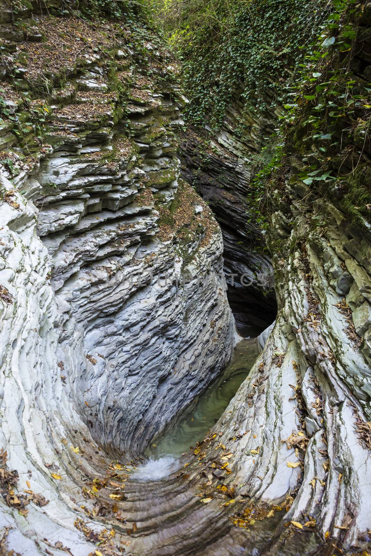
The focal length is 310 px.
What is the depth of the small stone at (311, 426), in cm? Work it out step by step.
Edges: (306, 416), (311, 436)
True size ≈ 26.7 cm
Size in pixels = √((311 − 306)² + (436 − 416)²) = 21 px
Depth = focal length × true size ÷ size in pixels = 310 × 26.7 ÷ 21 = 394.1 cm
